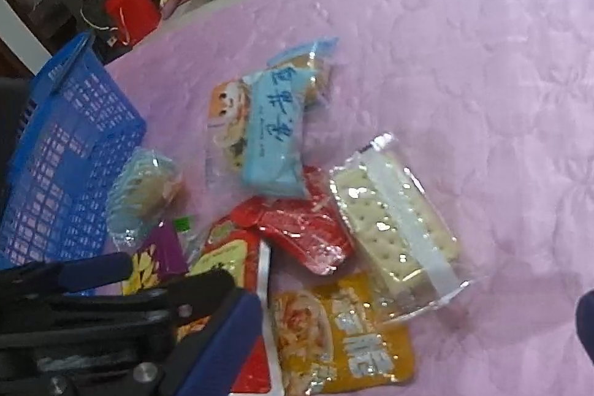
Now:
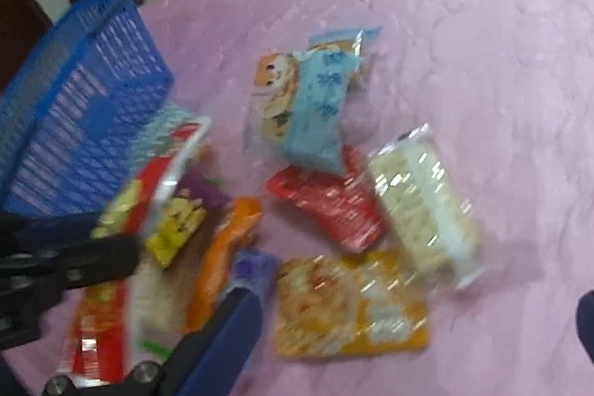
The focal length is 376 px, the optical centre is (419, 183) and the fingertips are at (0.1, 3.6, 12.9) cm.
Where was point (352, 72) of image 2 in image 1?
[307, 87]
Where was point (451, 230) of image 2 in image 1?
[425, 243]
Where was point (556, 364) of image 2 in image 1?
[564, 381]
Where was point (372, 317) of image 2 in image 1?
[350, 349]
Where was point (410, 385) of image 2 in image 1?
out of view
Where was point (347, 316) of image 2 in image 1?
[325, 350]
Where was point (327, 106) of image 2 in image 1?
[280, 127]
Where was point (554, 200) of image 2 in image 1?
[542, 193]
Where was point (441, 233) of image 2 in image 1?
[413, 248]
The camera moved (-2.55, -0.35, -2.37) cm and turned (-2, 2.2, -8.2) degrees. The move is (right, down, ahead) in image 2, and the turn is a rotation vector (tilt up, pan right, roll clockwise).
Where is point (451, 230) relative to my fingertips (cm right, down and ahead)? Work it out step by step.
Same point in image 1: (425, 243)
Lens distortion: small
Corrected for the turn = (425, 243) rotated by (2, -2.2, 8.2) degrees = (403, 229)
Disparity in x = 403 - 451 = -48 px
Pixels from centre = 403 - 419 = -16 px
Depth = (focal length * move right - pixels from centre * move ahead) / disparity = (376 * (-2.55) - (-16) * (-2.37)) / (-48) = (-958.8 - 37.92) / (-48) = -996.72 / (-48) = 20.8 cm
Right of the camera = (x - centre x) * depth / focal length = (451 - 419) * 20.8 / 376 = 1.8 cm
Down from the camera = (y - centre y) * depth / focal length = (230 - 183) * 20.8 / 376 = 2.6 cm
Offset = (right, down, depth) - fingertips = (1.8, 2.6, 20.8) - (0.1, 3.6, 12.9) = (1.7, -1.0, 7.9) cm
Is that point where the fingertips would close? no
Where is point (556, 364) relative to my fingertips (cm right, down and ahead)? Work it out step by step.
Same point in image 1: (564, 381)
Lens distortion: too large to triangulate
Depth ~ 17.2 cm
Right of the camera ~ 7.2 cm
Down from the camera ~ 9.5 cm
Offset = (right, down, depth) - fingertips = (7.2, 9.5, 17.2) - (0.1, 3.6, 12.9) = (7.1, 5.9, 4.3) cm
Is that point where the fingertips would close? no
